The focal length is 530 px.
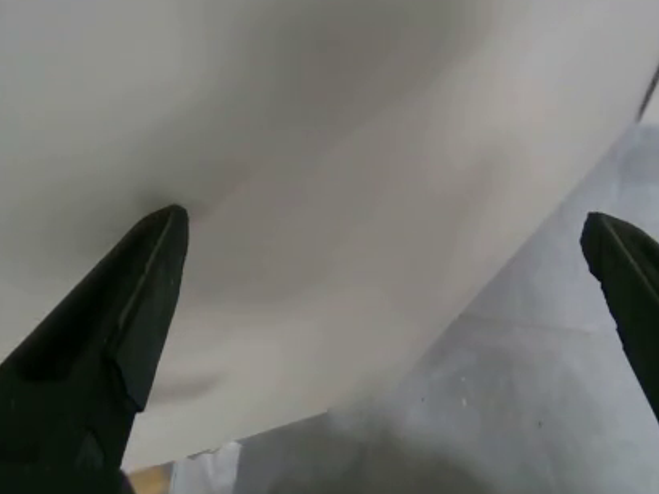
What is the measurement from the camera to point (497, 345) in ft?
2.242

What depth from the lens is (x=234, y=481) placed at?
81.2cm

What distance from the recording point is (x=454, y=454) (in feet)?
2.263

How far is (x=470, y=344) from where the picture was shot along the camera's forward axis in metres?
0.699

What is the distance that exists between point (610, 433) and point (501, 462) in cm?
13.6

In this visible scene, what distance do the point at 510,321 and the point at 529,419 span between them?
123mm

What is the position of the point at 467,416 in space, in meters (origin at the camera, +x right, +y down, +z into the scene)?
(0.182, 0.223, 0.687)

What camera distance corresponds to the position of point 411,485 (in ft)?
2.328

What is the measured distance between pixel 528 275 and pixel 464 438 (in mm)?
231

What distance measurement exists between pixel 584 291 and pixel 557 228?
85 millimetres

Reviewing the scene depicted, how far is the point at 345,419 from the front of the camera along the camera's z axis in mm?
760

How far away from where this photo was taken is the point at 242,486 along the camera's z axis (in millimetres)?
805

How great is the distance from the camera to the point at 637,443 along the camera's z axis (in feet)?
1.979

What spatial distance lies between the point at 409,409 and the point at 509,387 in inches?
5.46

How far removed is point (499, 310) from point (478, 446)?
0.586 feet

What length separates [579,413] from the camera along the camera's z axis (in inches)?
24.79

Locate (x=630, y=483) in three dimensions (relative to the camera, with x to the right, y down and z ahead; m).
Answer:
(0.353, 0.277, 0.602)

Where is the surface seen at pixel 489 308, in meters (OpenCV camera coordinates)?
(0.213, 0.082, 0.691)
